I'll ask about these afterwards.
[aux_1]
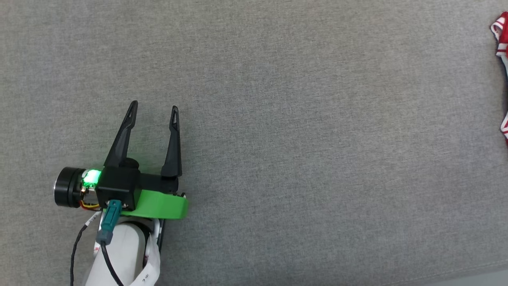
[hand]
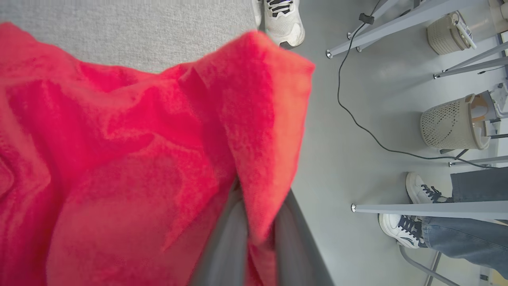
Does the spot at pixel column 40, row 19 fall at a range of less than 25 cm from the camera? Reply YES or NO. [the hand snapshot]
YES
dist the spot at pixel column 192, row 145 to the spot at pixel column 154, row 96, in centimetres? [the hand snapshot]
3.8 cm or so.
